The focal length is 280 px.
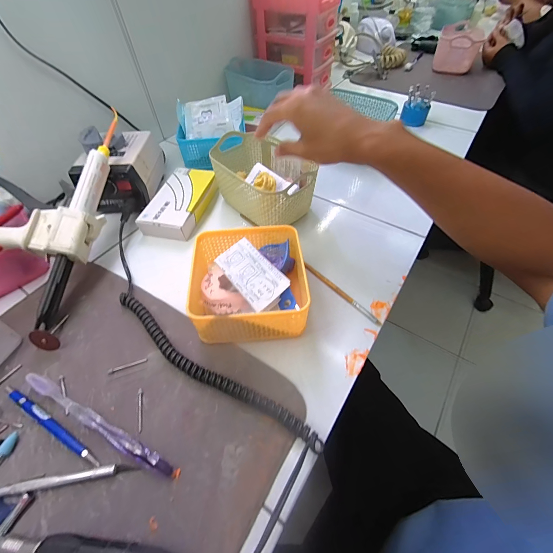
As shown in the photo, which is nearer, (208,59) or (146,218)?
(146,218)

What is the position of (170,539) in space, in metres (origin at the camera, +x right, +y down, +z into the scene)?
(-0.087, 0.215, 0.225)

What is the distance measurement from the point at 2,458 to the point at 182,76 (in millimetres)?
806

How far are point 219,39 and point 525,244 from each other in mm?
796

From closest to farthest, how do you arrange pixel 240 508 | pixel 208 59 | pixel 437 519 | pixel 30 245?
pixel 240 508, pixel 30 245, pixel 437 519, pixel 208 59

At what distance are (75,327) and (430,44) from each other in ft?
4.26

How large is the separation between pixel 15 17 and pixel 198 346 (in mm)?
620

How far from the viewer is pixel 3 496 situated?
0.24 meters

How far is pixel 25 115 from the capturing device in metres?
0.53

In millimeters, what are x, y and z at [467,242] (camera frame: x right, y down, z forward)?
(212, -38, 305)

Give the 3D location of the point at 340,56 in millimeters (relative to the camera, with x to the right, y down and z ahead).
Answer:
(201, -693, 867)

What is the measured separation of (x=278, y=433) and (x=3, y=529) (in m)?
0.24

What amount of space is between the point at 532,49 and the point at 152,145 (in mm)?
1092

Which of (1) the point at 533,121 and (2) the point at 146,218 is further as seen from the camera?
(1) the point at 533,121

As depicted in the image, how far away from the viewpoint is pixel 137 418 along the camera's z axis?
0.28 m

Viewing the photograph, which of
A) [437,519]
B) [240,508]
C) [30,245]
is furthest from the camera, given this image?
[437,519]

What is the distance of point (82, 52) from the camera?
0.51 meters

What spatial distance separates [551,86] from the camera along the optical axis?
79.8 cm

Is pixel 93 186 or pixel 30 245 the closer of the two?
pixel 30 245

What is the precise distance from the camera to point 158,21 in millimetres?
611

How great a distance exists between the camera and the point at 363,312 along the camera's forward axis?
0.35 meters

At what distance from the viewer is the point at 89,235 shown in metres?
0.36

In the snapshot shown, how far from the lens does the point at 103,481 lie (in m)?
0.25
